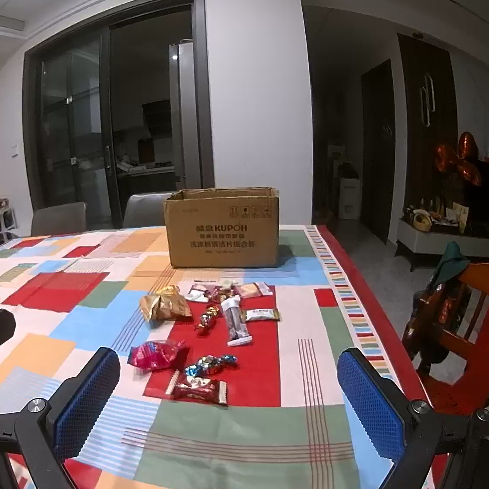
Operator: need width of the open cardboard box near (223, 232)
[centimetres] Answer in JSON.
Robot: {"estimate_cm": 23.2}
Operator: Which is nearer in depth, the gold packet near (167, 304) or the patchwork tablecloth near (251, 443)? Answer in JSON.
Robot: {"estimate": "patchwork tablecloth"}
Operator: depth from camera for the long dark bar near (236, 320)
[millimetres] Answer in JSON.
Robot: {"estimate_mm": 376}
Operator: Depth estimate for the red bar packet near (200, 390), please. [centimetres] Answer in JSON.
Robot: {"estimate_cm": 26.2}
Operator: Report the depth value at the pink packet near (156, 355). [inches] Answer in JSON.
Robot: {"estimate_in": 12.1}
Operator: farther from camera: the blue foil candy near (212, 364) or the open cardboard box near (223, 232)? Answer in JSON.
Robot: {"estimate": "open cardboard box"}
